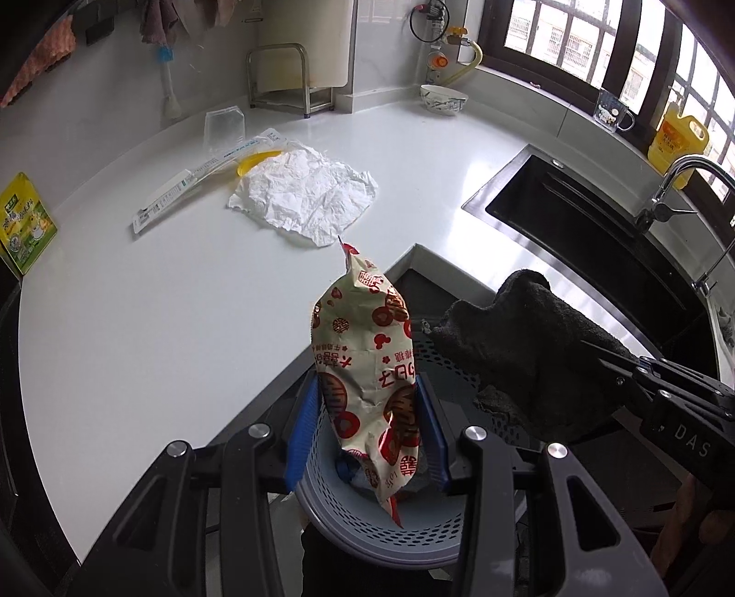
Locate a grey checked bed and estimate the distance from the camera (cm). not in this picture
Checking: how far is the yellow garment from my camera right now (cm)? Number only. no yellow garment in this image
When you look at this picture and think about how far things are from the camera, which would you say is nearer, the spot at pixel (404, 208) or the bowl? spot at pixel (404, 208)
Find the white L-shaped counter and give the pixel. (152, 321)
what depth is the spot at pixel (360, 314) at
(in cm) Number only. 11.2
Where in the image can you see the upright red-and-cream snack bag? (368, 363)
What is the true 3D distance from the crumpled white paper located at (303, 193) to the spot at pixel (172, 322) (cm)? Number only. 20.0
